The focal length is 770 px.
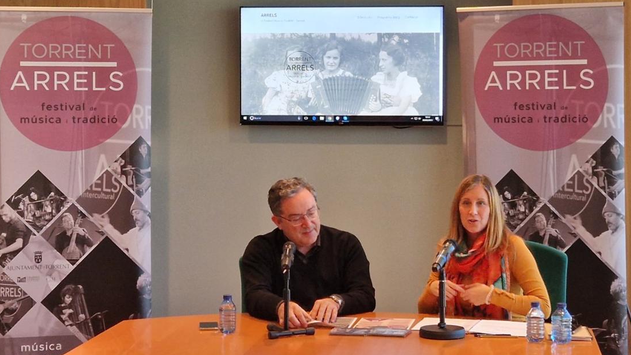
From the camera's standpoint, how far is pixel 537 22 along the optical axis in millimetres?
4433

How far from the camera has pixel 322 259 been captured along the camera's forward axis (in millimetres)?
3395

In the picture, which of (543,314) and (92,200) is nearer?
(543,314)

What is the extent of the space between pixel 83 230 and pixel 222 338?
1.98 meters

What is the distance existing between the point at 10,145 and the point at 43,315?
100 centimetres

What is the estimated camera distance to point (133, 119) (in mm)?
4496

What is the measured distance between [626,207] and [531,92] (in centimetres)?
90

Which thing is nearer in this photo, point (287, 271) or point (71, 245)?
point (287, 271)

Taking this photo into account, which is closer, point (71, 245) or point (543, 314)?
point (543, 314)

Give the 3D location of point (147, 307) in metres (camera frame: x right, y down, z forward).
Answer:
(-0.99, 0.76, 4.54)

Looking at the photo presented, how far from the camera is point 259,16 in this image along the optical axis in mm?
4984

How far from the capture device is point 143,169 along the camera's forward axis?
4.51 m

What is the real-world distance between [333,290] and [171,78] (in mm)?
2346

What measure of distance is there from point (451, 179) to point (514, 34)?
106 cm

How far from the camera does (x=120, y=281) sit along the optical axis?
4485 mm

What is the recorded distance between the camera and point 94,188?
447cm

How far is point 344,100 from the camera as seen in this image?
4964 mm

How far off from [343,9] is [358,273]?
2180 mm

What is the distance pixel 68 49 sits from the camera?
14.7 feet

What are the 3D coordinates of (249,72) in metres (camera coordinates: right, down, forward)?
(-0.43, -0.68, 5.00)

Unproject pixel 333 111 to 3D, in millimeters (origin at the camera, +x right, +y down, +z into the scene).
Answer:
(114, -427, 4968)
